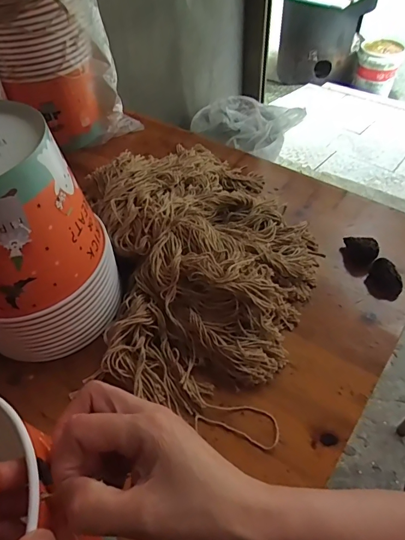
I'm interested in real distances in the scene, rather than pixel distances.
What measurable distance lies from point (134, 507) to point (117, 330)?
21.8 centimetres

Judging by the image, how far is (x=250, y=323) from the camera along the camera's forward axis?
39.8cm

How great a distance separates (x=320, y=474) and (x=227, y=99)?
1135mm

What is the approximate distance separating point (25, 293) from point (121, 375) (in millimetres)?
122

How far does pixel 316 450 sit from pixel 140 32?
1080 millimetres

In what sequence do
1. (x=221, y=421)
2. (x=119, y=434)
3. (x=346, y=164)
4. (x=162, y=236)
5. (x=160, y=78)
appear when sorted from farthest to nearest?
(x=346, y=164) → (x=160, y=78) → (x=162, y=236) → (x=221, y=421) → (x=119, y=434)

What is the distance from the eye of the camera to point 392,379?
1096mm

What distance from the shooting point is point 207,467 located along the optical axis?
221 millimetres

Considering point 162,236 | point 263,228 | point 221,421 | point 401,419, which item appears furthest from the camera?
point 401,419

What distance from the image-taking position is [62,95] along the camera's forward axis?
585 millimetres

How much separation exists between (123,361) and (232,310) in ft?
0.40

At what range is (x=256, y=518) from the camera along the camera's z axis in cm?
21.8

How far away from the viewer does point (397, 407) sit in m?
1.04

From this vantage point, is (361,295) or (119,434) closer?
(119,434)

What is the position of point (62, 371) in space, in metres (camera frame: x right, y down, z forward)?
(-0.149, 0.108, 0.419)

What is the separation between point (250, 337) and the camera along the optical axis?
0.40m

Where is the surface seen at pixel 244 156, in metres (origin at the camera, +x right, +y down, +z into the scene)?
(0.066, -0.180, 0.627)

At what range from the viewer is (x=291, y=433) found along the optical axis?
1.196 feet

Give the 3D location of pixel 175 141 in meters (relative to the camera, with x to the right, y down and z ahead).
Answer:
(-0.045, -0.213, 0.654)

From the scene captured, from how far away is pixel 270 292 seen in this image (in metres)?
0.40

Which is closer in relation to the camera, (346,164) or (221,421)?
(221,421)

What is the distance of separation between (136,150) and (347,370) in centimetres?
46.8

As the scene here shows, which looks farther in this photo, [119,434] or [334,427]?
[334,427]
